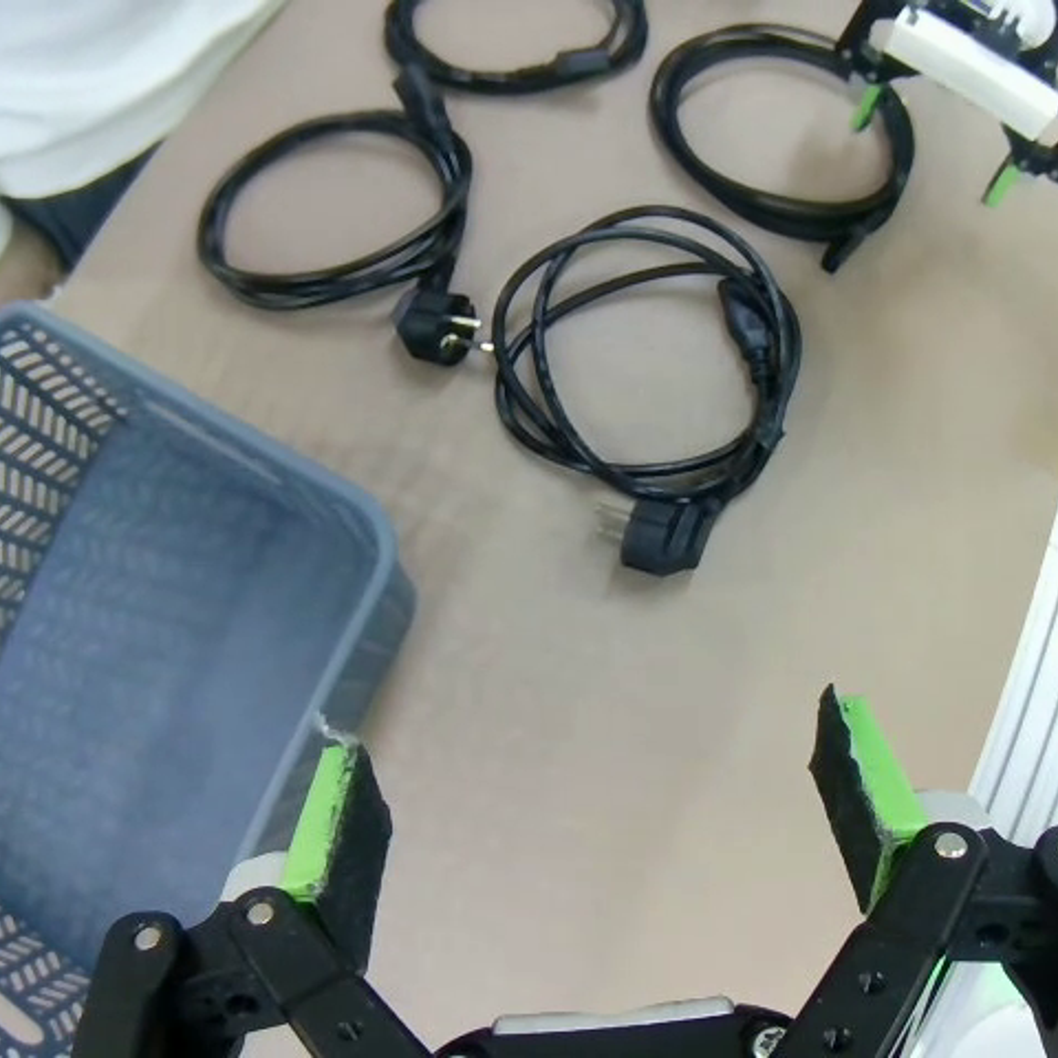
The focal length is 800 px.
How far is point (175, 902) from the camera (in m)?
0.339
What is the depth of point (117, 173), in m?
0.421
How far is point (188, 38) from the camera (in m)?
0.388
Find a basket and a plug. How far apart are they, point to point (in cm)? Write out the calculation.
Basket: pixel (153, 600), depth ≈ 36.5 cm
Plug: pixel (437, 320), depth ≈ 37.5 cm
Gap across the image ≈ 20.5 cm
Depth gap = 37.5 − 36.5 = 1.0 cm
Straight-line distance = √(gap across the image² + depth gap²) = √(20.5² + 1.0²) = 20.5 cm
